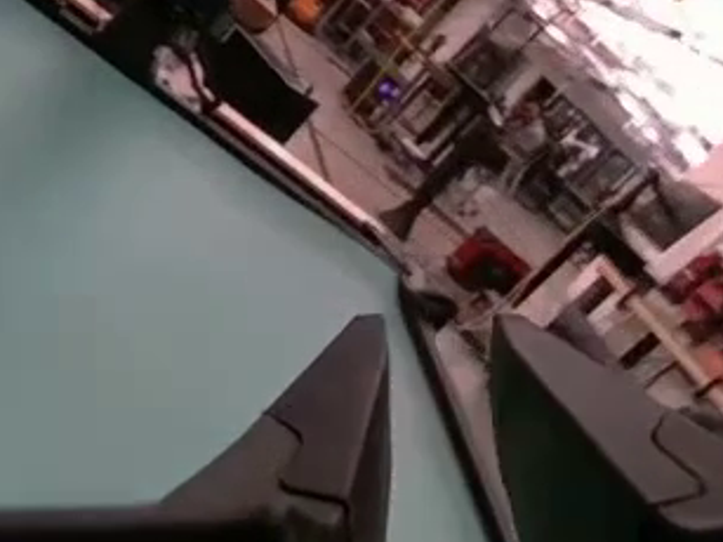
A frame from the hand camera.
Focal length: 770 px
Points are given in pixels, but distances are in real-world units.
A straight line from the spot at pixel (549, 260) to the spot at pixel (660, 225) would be 1.0 m long.
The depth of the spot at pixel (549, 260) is 4.8 m.
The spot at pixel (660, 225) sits 3.9 m from the camera.
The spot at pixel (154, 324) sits 0.4 m from the camera.
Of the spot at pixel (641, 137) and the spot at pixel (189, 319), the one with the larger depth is the spot at pixel (641, 137).
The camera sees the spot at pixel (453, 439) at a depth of 0.6 m.
